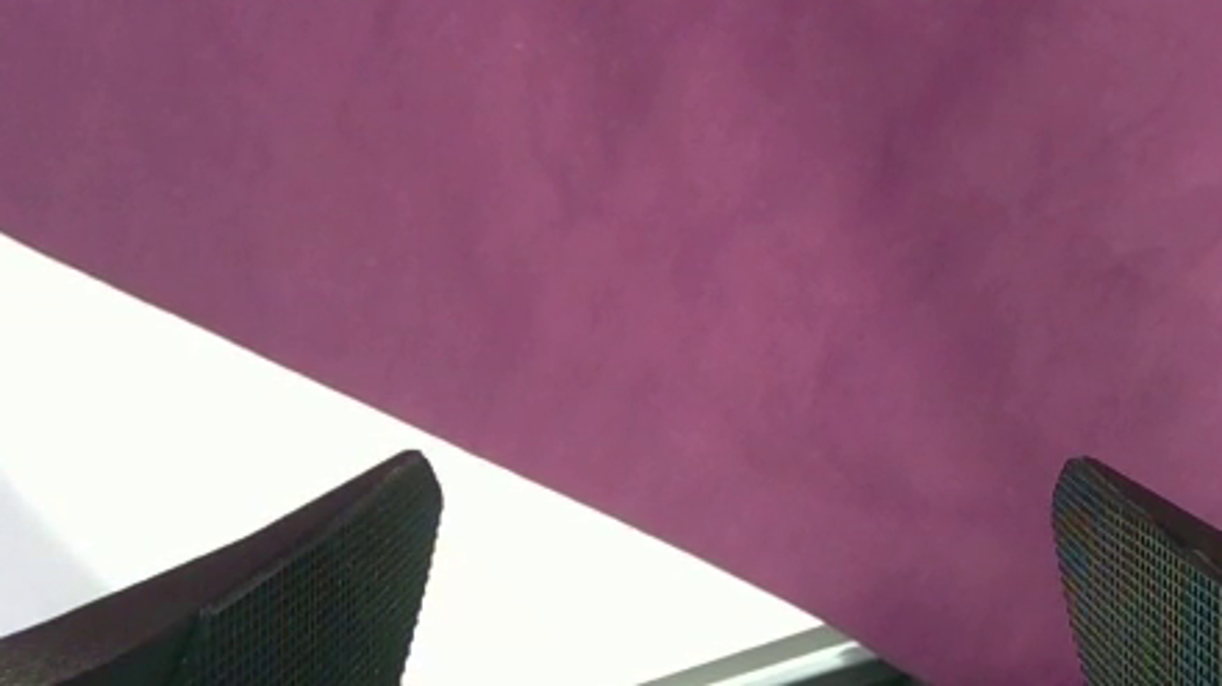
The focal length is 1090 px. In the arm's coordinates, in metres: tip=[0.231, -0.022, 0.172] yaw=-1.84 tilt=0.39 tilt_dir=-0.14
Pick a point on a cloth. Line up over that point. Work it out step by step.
Cloth: pixel (798, 93)
Where the gripper would land: (780, 118)
Error right in the image ~ 0.004 m
Error up in the image ~ 0.006 m
Image right, in the arm's axes = (cos(yaw), sin(yaw)) = (cos(-1.84), sin(-1.84)) = (-0.266, -0.964)
Image up, in the arm's axes = (-sin(yaw), cos(yaw)) = (0.964, -0.266)
Move = error right * image right + error up * image up = 0.004 * (-0.266, -0.964) + 0.006 * (0.964, -0.266) = (0.005, -0.005) m
Target = tip + move = (0.231, -0.022) + (0.005, -0.005) = (0.236, -0.027) m
Length of the move = sqrt(0.005**2 + (-0.005)**2) = 0.007 m
Lined up already (within 0.02 m)? 0.007 < 0.02, so yes
